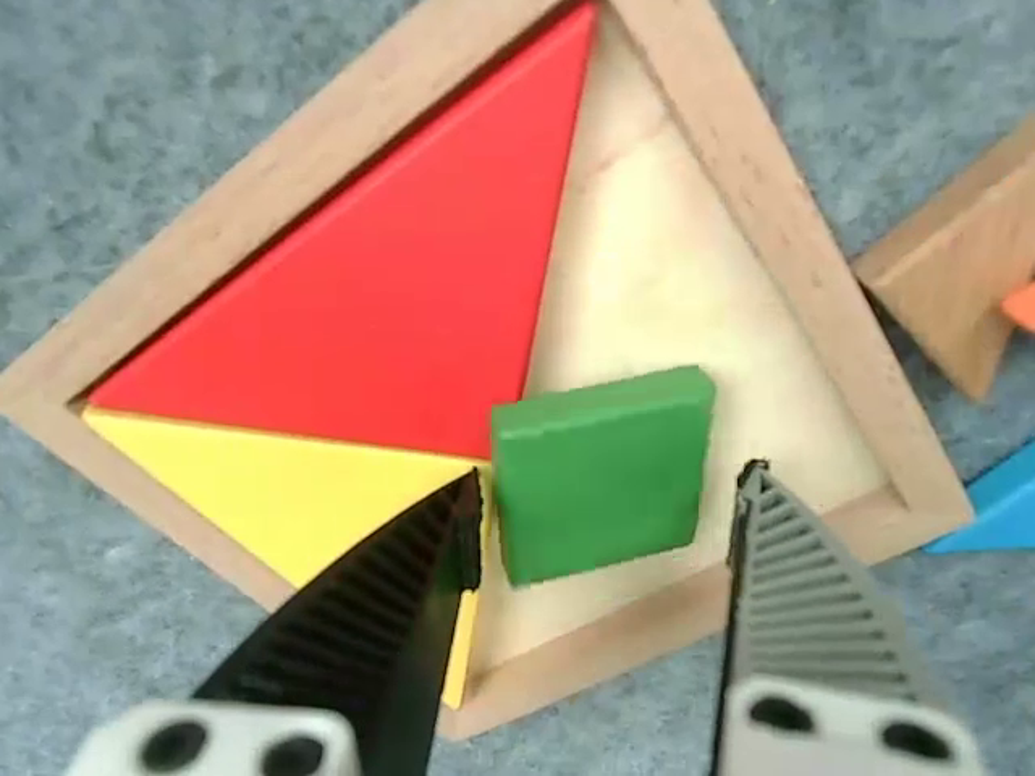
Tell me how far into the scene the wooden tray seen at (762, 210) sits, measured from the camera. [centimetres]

10.1 centimetres

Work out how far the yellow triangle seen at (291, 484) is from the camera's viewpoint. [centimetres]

12.8 centimetres

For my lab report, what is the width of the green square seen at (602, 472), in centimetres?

3.5 centimetres

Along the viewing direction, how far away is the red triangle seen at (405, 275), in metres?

0.105 metres

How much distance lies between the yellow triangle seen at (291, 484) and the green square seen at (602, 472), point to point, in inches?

2.1 inches

